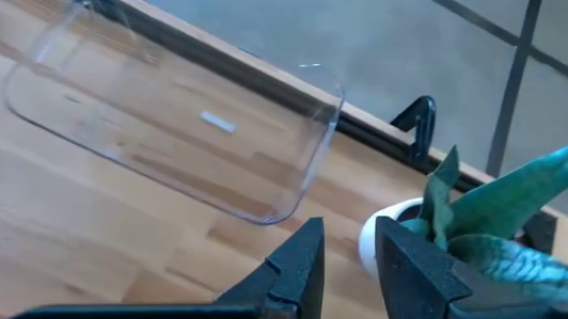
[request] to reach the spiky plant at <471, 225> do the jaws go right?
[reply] Yes.
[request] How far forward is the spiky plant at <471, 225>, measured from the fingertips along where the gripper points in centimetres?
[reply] 17.5cm.
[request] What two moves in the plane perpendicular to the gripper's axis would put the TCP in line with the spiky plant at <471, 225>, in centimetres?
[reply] Right 12.3cm and down 9.7cm.
